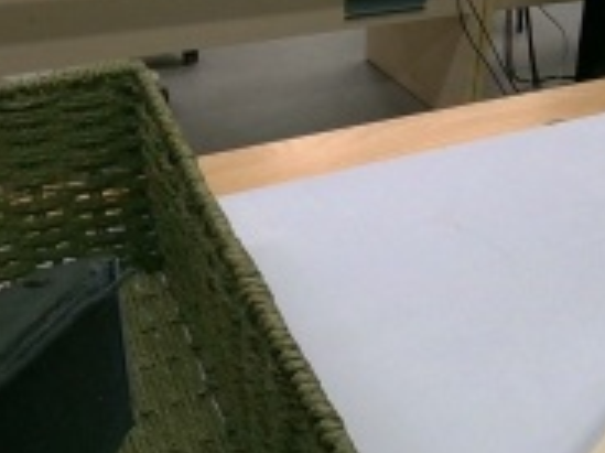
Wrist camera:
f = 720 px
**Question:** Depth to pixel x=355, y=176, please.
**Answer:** 49.9 cm

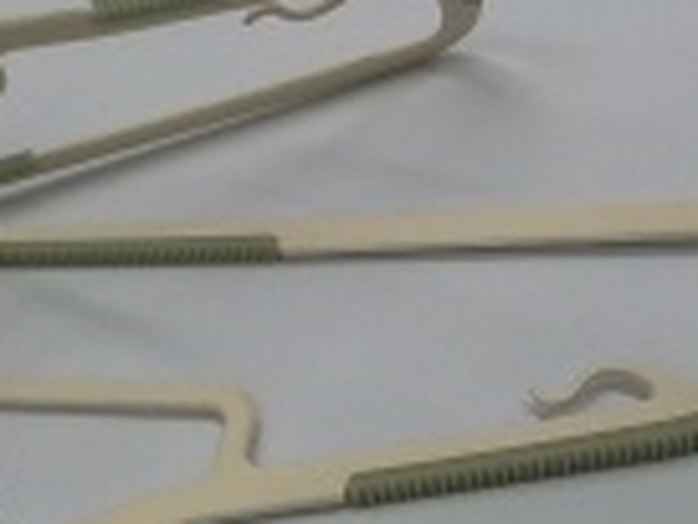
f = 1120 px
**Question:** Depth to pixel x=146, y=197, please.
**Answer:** 30.8 cm

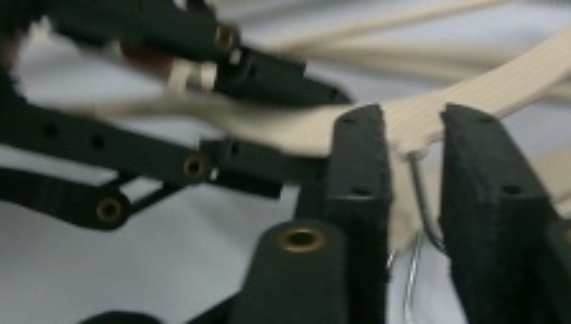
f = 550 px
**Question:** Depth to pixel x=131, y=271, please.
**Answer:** 21.3 cm

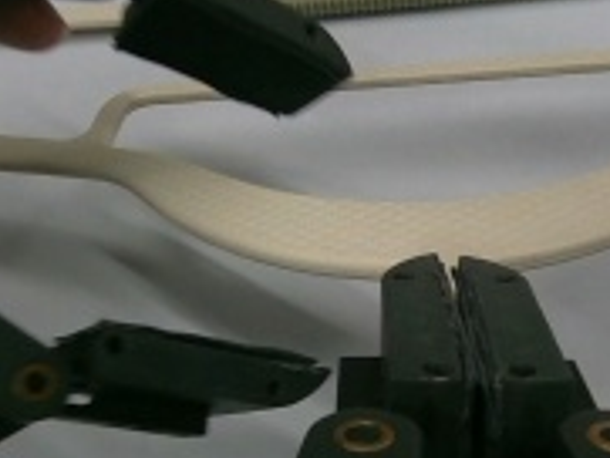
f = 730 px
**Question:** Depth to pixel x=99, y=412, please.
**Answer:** 11.8 cm

